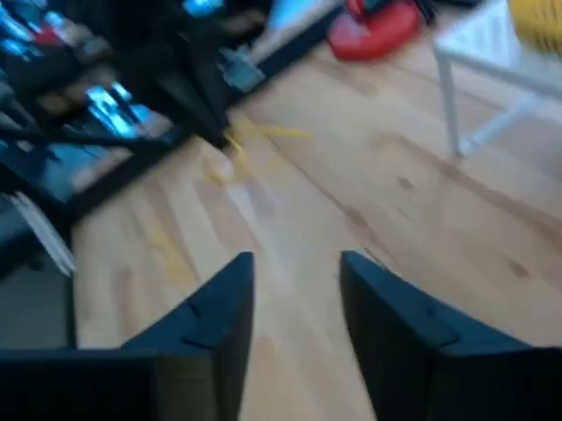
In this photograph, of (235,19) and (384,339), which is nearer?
(384,339)

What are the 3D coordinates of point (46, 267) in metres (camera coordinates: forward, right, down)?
(0.638, -0.402, 0.097)

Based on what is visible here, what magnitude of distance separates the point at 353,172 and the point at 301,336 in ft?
0.683

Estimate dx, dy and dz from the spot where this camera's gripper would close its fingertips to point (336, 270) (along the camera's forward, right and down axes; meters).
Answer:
(0.288, 0.050, 0.044)

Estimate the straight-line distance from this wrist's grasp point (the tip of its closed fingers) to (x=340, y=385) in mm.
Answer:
259

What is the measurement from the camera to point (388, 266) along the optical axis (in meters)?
0.377

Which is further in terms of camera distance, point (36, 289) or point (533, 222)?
point (36, 289)

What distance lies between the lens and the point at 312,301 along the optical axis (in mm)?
388

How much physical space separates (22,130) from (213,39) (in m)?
0.469

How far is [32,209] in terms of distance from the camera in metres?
0.605

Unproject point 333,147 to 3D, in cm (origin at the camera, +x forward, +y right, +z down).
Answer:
(51.4, 7.0, -8.4)

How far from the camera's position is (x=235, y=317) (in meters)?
0.072

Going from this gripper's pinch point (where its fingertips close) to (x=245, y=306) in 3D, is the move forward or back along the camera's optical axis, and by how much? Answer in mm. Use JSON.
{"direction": "back", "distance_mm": 25}

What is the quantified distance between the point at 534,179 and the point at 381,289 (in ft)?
1.193

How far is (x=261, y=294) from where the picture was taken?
419 millimetres

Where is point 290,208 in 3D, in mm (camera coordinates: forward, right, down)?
(478, 12, -2)

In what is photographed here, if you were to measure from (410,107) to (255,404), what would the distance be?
39.7cm

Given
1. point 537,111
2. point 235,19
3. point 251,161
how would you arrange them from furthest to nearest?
point 251,161, point 537,111, point 235,19

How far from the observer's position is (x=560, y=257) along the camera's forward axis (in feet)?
1.041

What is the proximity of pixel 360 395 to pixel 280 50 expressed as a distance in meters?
0.610

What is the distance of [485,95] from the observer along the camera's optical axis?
45.7 cm

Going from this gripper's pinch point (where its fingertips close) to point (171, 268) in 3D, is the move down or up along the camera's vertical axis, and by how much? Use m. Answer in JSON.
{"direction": "down", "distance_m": 0.059}

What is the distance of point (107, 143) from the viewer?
624mm

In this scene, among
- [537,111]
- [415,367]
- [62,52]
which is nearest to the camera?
[415,367]

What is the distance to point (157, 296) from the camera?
0.484 m

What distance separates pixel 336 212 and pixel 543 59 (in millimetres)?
238

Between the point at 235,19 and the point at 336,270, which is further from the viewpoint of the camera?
the point at 336,270
